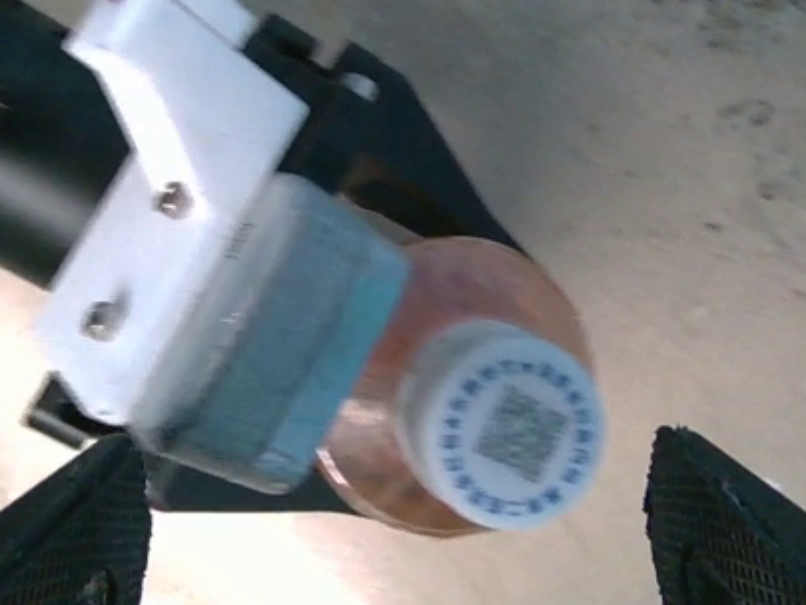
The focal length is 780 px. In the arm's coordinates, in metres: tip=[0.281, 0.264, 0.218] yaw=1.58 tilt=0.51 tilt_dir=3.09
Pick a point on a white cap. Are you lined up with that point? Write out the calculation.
White cap: pixel (499, 422)
Where the gripper would land: (396, 442)
Offset right in the picture ~ 0.014 m
Offset up in the picture ~ 0.003 m
Picture right, in the arm's axes = (cos(yaw), sin(yaw)) = (cos(1.58), sin(1.58)) = (-0.009, 1.000)
Picture up, in the arm's axes = (-sin(yaw), cos(yaw)) = (-1.000, -0.009)
Move = offset right * picture right + offset up * picture up = 0.014 * (-0.009, 1.000) + 0.003 * (-1.000, -0.009) = (-0.003, 0.014) m
New position = tip + move = (0.281, 0.264) + (-0.003, 0.014) = (0.278, 0.278) m
Length of the move = sqrt((-0.003)**2 + 0.014**2) = 0.014 m
Lined up (within 0.02 m)? 0.014 < 0.02, so yes
